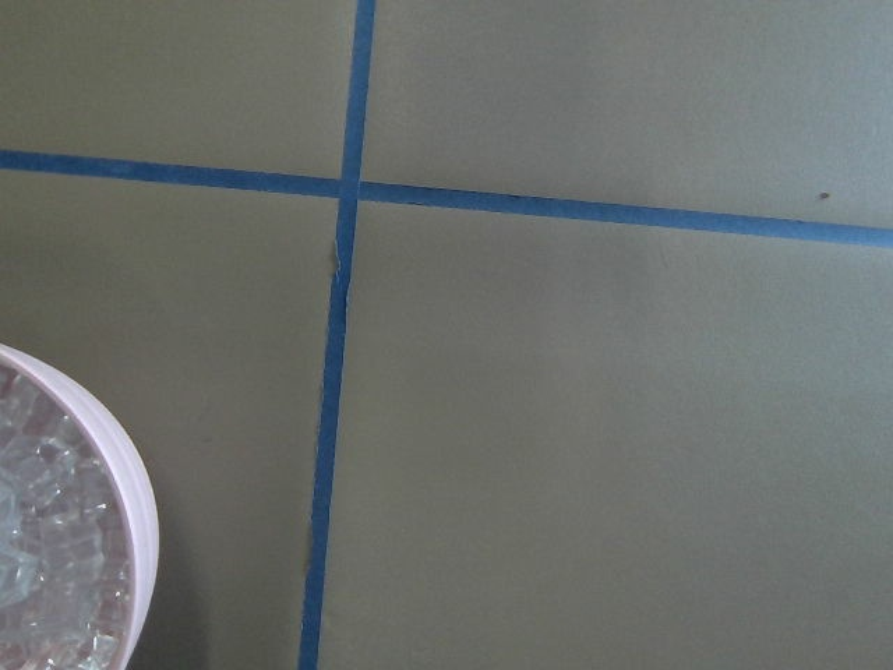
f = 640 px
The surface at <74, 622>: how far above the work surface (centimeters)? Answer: It's 5.3 cm up.
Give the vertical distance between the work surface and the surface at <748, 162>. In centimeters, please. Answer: Its height is 0.0 cm.
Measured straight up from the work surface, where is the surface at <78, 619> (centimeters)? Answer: It's 5.3 cm up.
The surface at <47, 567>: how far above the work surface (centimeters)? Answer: Its height is 5.6 cm.
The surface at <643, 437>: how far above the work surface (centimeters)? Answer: Its height is 0.0 cm.
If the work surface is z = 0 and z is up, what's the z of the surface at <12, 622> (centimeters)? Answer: It's 5.3 cm up.
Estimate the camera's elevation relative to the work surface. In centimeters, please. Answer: It's 34.7 cm up.
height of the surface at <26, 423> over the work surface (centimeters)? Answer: Its height is 6.0 cm.
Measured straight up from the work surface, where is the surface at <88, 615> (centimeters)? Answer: Its height is 5.3 cm.
